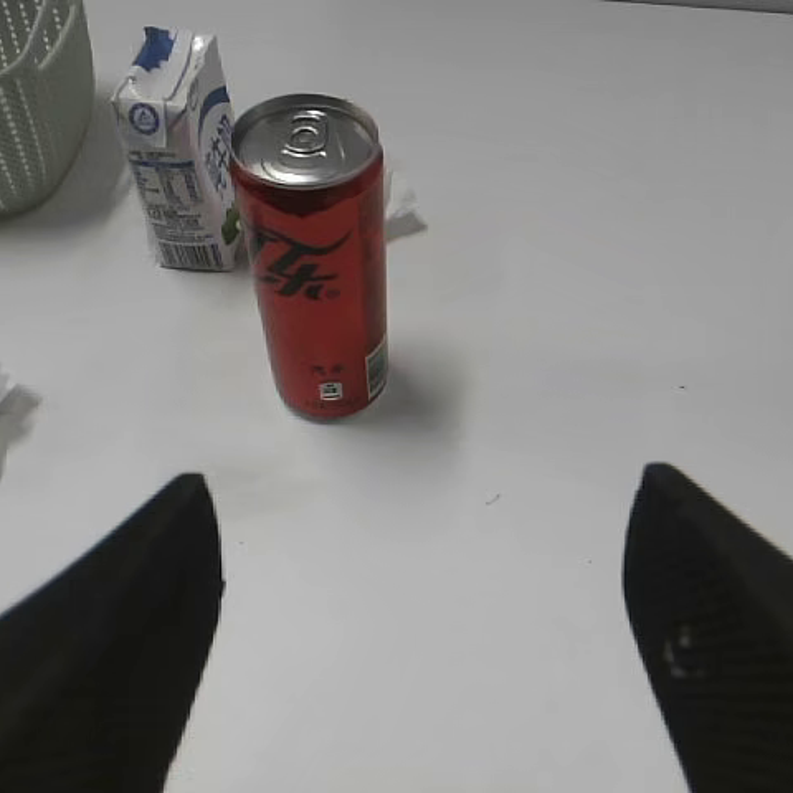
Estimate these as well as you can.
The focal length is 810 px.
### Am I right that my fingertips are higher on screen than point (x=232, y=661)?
yep

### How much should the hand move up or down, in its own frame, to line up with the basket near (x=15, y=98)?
up by 1.2 inches

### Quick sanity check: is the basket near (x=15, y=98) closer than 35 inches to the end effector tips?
yep

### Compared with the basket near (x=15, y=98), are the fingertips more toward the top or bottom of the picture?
bottom

